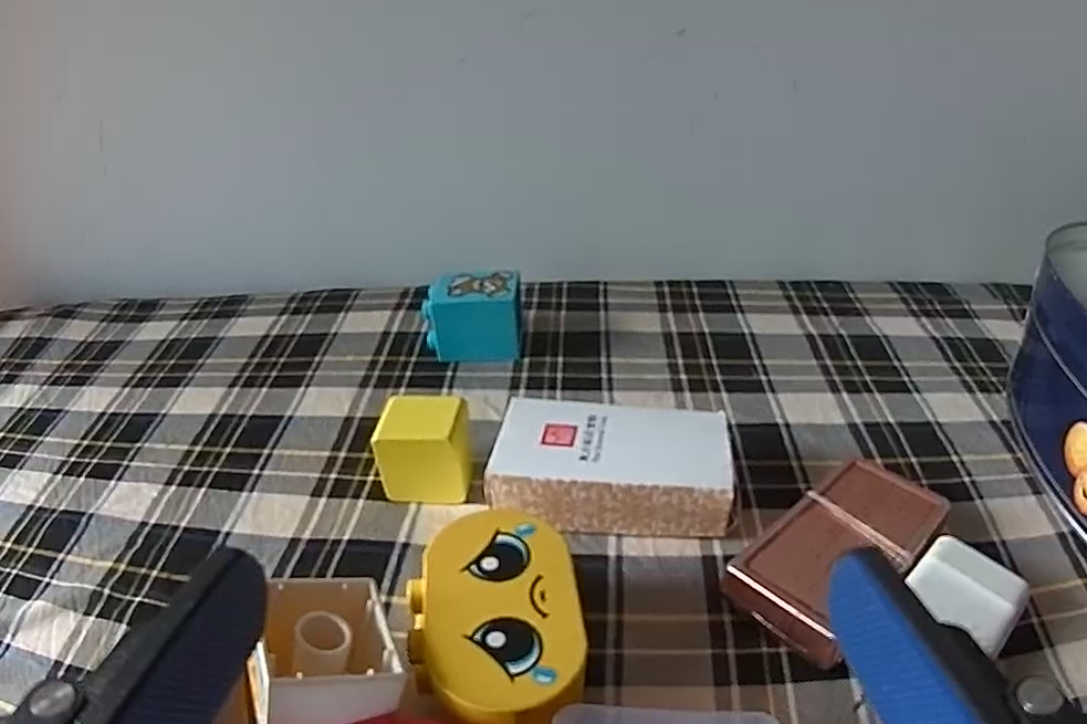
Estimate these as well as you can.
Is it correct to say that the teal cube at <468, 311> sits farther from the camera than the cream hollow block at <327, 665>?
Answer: yes
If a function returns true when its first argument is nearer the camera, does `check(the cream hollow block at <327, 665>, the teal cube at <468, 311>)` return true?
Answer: yes
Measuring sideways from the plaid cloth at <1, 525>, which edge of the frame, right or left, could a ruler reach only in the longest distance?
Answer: right
